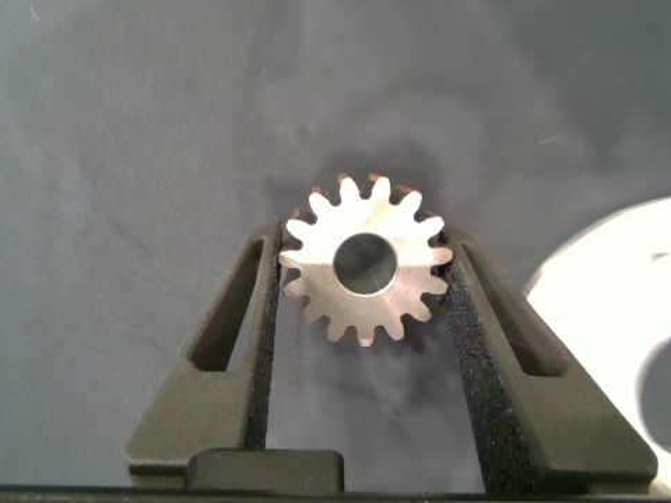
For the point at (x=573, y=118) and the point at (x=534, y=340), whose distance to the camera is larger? The point at (x=573, y=118).
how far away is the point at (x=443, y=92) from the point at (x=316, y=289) About 8.4 centimetres.
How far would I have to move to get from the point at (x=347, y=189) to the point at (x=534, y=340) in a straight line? About 5.4 centimetres.
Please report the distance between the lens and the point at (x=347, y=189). About 11.3 centimetres.
